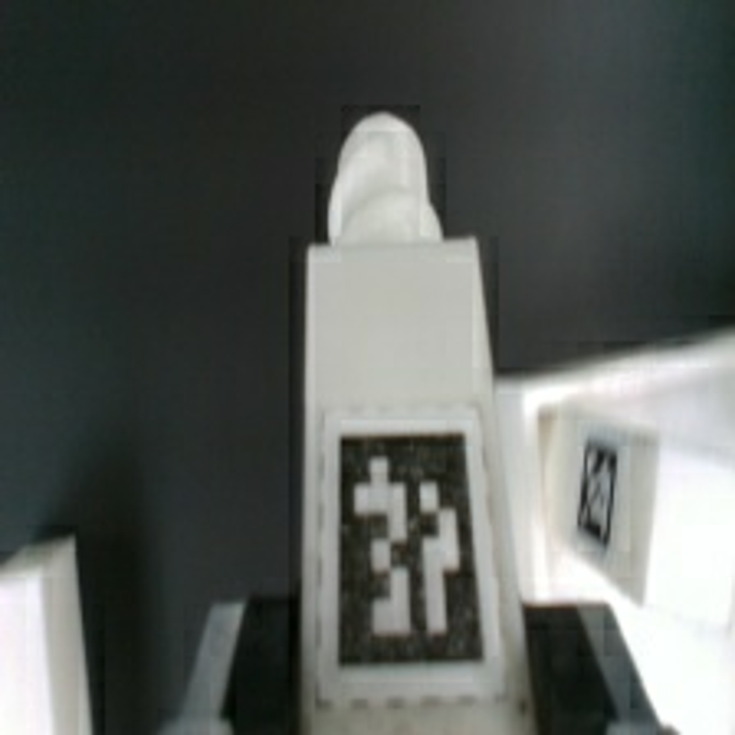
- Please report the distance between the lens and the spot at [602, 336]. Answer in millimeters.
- Roughly 250 mm from the viewpoint.
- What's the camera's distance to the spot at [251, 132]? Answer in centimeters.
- I'd estimate 22.7 cm.
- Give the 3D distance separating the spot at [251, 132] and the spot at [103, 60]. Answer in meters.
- Estimated: 0.063 m.
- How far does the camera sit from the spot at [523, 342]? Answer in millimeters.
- Looks like 245 mm.
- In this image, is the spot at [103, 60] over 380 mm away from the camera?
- no
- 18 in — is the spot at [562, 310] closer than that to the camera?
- yes
